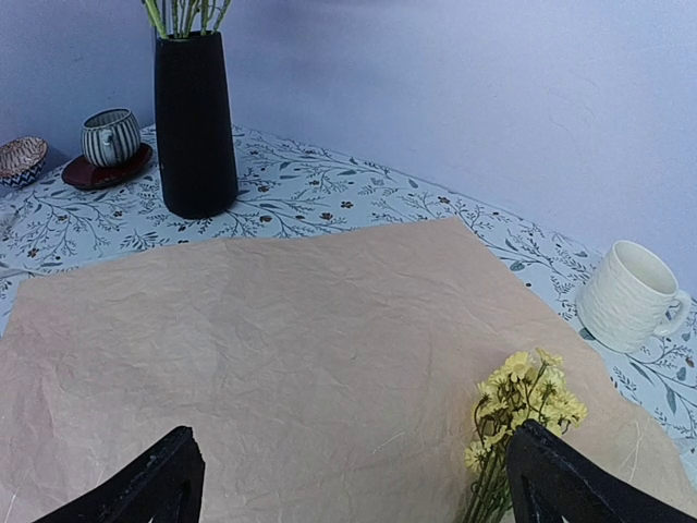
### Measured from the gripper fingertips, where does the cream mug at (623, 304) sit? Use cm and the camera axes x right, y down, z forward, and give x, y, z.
(26.8, -0.8, 20.1)

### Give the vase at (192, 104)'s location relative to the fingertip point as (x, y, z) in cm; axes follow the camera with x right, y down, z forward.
(-16.4, -21.3, 24.4)

